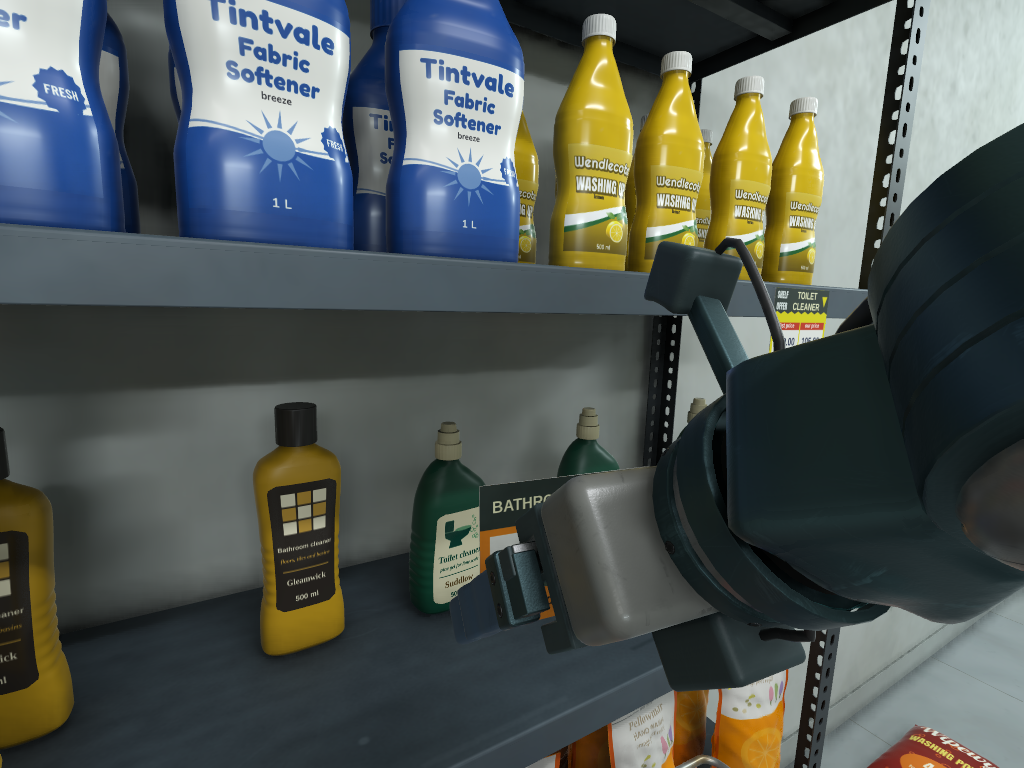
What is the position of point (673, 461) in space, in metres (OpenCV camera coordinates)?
(0.051, 0.024, 0.164)

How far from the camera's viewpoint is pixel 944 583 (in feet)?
0.372

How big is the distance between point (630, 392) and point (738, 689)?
0.472 m

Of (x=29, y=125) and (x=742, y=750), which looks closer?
(x=29, y=125)

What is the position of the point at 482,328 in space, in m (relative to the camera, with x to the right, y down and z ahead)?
(-0.043, -0.081, 0.763)

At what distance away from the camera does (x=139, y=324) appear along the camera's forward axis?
54.9 cm

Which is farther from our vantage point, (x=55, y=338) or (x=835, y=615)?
(x=55, y=338)

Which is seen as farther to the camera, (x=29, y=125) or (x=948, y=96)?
(x=948, y=96)

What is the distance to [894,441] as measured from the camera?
0.110 meters

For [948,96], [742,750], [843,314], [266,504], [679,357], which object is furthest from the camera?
[948,96]

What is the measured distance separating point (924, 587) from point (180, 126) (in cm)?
41.6

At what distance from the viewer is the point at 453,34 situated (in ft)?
1.247

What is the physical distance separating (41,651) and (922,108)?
6.312ft

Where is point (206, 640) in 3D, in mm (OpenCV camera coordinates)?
(-315, 264, 537)

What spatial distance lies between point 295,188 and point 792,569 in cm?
34.8

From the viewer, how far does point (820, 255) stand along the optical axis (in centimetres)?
119.3

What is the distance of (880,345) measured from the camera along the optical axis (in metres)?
0.116

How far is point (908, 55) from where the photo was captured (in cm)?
58.4

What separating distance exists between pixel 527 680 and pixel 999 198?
20.37 inches

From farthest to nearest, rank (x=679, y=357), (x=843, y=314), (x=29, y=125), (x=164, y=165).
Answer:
(x=679, y=357)
(x=843, y=314)
(x=164, y=165)
(x=29, y=125)

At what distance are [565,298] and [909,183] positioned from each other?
1462 mm

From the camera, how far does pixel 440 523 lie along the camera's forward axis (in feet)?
1.874

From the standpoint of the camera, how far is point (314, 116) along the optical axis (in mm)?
348
